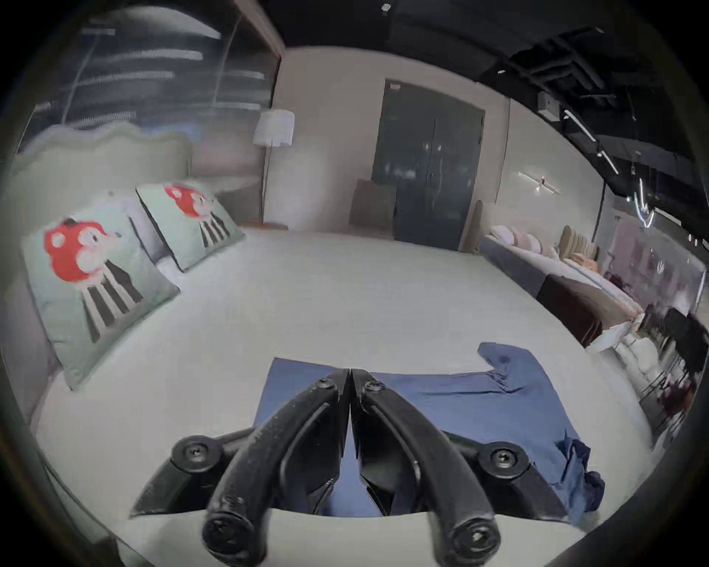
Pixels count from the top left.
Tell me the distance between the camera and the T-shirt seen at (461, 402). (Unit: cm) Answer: 30.5
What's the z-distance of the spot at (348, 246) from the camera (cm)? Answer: 99.0
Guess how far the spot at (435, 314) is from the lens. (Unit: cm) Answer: 55.8
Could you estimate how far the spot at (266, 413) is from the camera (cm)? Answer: 25.5
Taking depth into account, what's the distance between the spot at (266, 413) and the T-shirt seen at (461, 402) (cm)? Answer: 32.5
